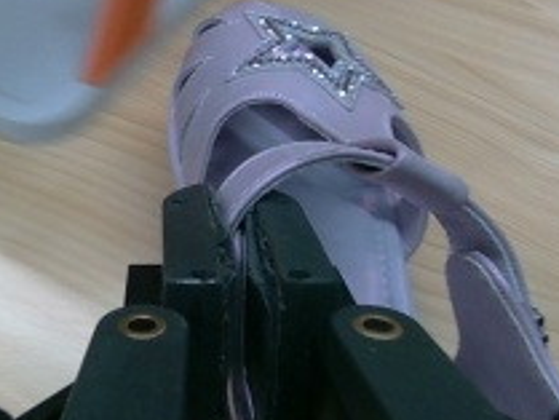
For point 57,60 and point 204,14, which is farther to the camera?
point 204,14

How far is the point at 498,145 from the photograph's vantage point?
9.45 inches

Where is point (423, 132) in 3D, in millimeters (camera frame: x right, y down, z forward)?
(55, -30, 238)

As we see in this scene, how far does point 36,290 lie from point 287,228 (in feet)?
0.37

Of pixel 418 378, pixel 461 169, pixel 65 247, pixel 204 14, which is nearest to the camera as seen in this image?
pixel 418 378

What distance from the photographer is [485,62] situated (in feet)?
0.88

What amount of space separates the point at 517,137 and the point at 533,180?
21 mm

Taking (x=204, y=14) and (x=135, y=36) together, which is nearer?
(x=135, y=36)

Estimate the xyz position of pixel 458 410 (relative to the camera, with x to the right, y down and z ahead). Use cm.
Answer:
(1.7, 2.0, 6.1)

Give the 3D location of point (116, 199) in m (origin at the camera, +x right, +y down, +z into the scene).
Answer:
(-0.057, -0.004, 0.198)

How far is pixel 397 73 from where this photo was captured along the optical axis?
256 mm

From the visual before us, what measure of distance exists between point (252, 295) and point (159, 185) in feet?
0.41

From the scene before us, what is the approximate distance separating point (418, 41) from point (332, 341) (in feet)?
0.73

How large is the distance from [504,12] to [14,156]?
0.761ft

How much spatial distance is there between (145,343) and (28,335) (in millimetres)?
116

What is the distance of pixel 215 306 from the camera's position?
0.257 ft

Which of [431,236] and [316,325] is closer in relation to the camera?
[316,325]

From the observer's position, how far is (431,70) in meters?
0.26

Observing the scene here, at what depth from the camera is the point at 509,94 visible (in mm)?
258

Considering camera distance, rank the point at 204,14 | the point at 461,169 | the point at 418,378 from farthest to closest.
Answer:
the point at 204,14
the point at 461,169
the point at 418,378

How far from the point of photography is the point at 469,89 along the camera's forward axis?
0.26m

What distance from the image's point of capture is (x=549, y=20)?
11.49 inches

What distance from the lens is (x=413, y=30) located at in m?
0.27
